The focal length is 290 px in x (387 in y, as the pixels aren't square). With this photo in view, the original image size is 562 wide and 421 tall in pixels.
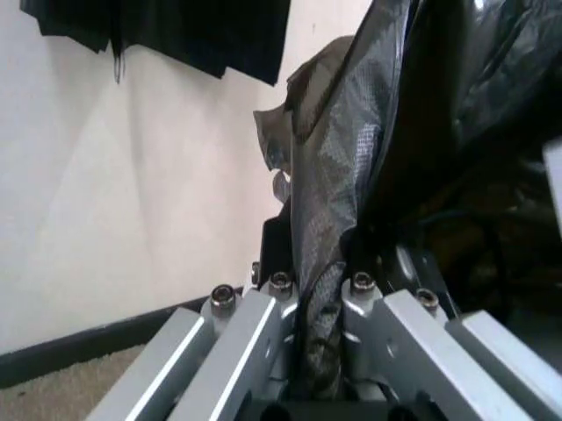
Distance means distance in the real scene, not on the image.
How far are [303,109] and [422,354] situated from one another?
74mm

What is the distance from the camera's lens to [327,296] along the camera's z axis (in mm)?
91

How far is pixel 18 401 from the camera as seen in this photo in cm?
43.6

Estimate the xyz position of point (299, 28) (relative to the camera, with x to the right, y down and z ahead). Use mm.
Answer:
(30, -210, 428)

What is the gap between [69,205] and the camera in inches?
15.11

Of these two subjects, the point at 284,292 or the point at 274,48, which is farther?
the point at 274,48

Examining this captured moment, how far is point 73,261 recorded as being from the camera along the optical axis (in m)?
0.417

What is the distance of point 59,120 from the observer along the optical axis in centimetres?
34.0

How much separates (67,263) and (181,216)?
0.169 m

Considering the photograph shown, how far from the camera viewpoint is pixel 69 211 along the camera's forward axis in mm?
387

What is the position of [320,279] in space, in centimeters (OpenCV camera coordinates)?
(1.3, 1.6, 9.2)

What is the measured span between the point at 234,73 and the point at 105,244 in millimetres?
276

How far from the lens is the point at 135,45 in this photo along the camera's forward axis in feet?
1.136

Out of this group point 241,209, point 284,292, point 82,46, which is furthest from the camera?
point 241,209

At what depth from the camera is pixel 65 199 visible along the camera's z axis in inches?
14.88

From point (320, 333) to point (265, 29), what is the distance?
0.300 meters

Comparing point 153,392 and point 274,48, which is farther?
point 274,48

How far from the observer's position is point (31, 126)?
32.9 centimetres

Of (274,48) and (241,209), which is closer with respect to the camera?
(274,48)

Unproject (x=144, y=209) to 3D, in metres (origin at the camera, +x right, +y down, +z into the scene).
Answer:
(-0.209, -0.005, 0.437)

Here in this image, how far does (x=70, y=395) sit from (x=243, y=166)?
0.397 meters

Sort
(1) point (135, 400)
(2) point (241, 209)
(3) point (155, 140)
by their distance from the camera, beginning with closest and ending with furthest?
(1) point (135, 400) → (3) point (155, 140) → (2) point (241, 209)

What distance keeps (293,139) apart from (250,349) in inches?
2.51
